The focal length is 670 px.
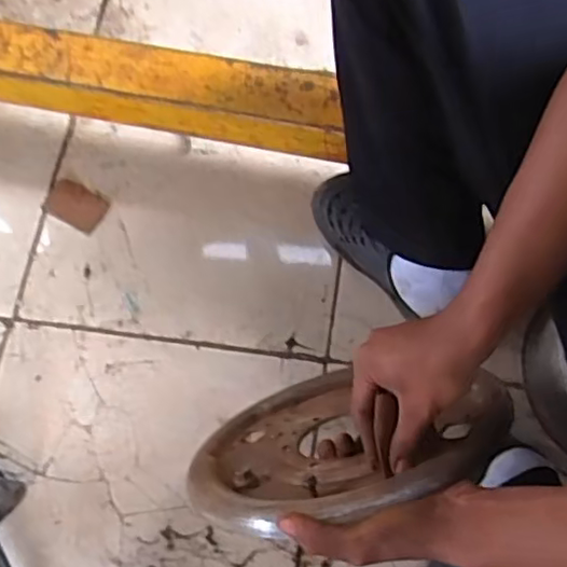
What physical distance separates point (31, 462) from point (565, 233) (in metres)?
0.632

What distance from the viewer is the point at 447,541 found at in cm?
44.8

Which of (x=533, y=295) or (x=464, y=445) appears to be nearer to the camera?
(x=533, y=295)

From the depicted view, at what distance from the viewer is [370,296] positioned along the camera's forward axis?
79.6 centimetres

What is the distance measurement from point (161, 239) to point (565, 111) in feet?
1.776

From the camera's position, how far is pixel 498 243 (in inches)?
18.04

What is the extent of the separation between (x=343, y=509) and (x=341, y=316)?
335 millimetres

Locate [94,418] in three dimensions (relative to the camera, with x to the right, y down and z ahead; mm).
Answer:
(-222, 159, 792)

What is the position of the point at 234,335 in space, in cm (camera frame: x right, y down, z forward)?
(-5.9, 6.3, 80.7)

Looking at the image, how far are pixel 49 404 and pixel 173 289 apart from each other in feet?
0.653

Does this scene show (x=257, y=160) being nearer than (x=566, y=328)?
No

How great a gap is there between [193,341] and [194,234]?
136mm

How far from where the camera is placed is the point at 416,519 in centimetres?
46.2

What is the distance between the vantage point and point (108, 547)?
0.742m

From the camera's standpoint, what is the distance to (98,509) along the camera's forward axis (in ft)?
2.482

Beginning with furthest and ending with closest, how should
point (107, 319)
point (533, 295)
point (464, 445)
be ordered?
point (107, 319) → point (464, 445) → point (533, 295)

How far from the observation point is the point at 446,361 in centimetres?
48.2

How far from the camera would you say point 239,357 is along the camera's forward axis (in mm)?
797

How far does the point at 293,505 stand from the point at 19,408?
1.435ft

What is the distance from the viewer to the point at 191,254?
0.842 meters

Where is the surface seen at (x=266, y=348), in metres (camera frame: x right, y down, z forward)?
(-0.020, 0.077, 0.798)

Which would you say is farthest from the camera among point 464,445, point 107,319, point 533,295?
point 107,319

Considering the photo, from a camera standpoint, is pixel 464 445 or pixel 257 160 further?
pixel 257 160
